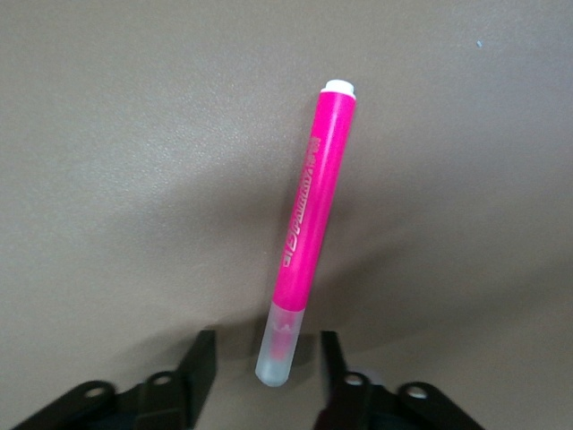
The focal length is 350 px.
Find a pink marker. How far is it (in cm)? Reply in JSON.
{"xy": [337, 100], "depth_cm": 12.2}
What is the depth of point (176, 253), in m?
0.14
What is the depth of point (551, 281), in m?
0.15
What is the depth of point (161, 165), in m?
0.13
